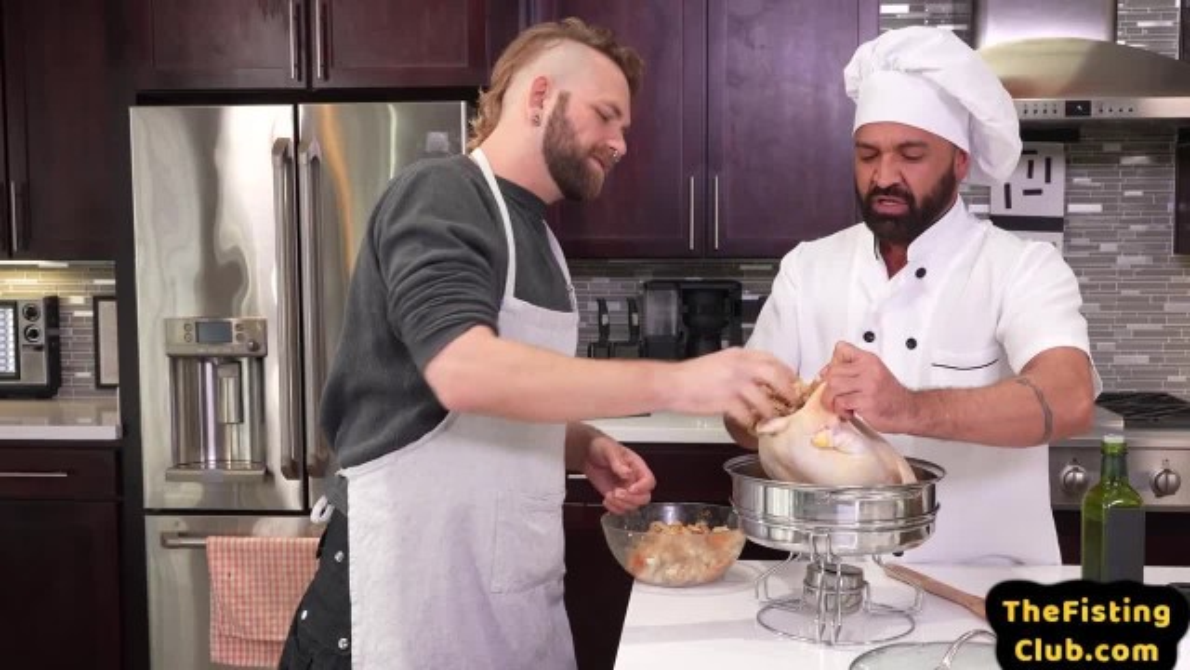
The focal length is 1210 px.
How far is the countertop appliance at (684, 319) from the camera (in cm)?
360.2
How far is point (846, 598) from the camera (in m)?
1.565
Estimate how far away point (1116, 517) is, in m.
1.519
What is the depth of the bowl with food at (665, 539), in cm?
175.8
